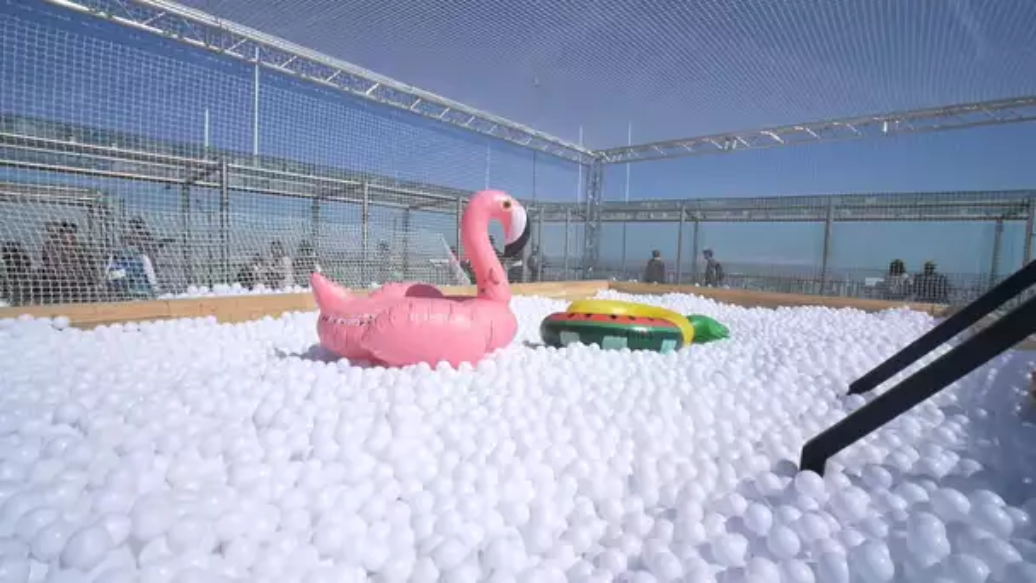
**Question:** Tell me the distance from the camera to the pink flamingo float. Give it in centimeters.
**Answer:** roughly 322 centimetres

